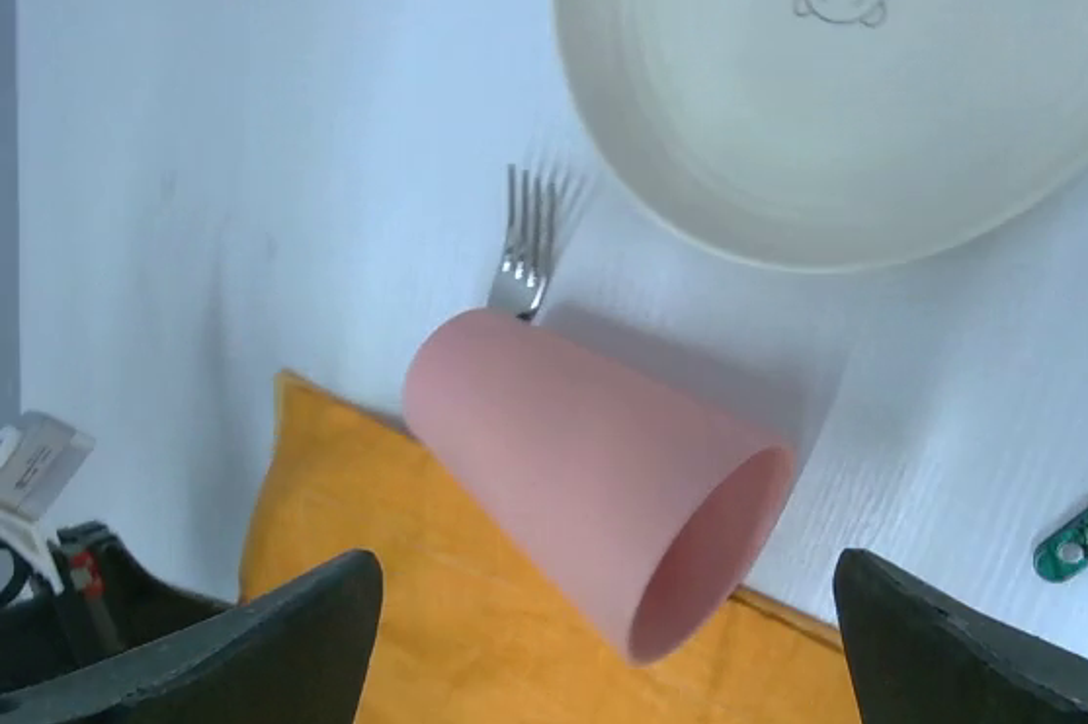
Question: Can you confirm whether the pink cup is wider than 0.03 metres? Reply YES or NO.
Answer: YES

Question: In image coordinates, must the pink cup move up or down to reach the plate @ 809,127?
Answer: Up

Question: For the plate @ 809,127 to end up at the pink cup, does it shift right or left?
Answer: Left

